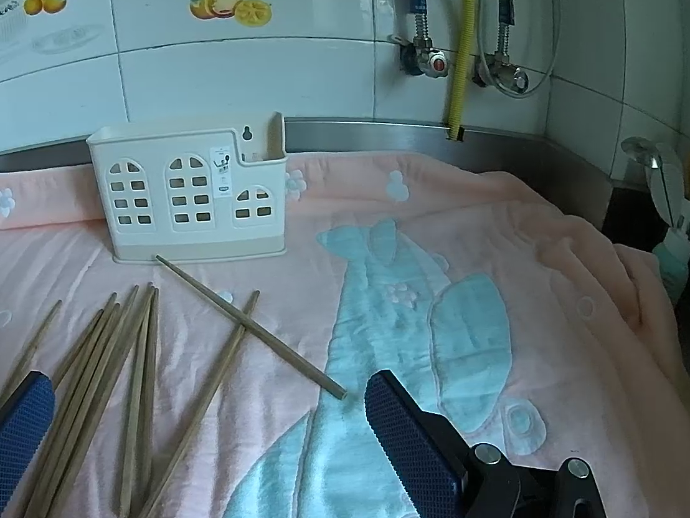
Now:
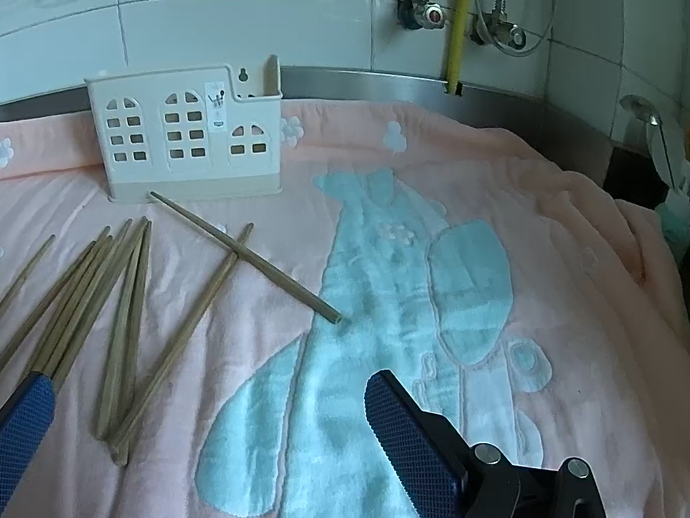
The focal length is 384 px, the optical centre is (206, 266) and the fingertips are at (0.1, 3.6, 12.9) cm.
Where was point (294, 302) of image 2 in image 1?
[302, 378]
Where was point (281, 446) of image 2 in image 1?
out of view
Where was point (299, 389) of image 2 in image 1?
[307, 468]
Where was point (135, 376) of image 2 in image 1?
[152, 457]
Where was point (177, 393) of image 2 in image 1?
[193, 475]
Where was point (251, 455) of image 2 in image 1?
out of view
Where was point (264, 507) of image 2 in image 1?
out of view
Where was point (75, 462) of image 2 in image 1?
out of view
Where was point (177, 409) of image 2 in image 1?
[194, 490]
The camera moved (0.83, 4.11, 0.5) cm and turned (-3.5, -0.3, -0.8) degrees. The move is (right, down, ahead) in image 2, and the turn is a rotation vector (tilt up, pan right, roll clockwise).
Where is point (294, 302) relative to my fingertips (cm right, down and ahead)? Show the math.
Same point in image 1: (302, 378)
Lens distortion: too large to triangulate
Estimated depth ≈ 26.9 cm
Right of the camera = (x - centre x) × depth / focal length = (294 - 206) × 26.9 / 384 = 6.2 cm
Down from the camera = (y - centre y) × depth / focal length = (302 - 266) × 26.9 / 384 = 2.5 cm
From the fingertips = (right, down, depth) - fingertips = (6.2, 2.5, 26.9) - (0.1, 3.6, 12.9) = (6.1, -1.1, 14.0) cm
If I closed now, would that point be between the fingertips? no
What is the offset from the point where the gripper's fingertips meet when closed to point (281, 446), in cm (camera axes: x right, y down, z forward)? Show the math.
Same point in image 1: out of view, so can't triangulate
Estimated depth ≈ 18.3 cm
Right of the camera ≈ 4.0 cm
Down from the camera ≈ 9.4 cm
From the fingertips = (right, down, depth) - fingertips = (4.0, 9.4, 18.3) - (0.1, 3.6, 12.9) = (3.9, 5.8, 5.4) cm
If I closed now, would that point be between the fingertips? no
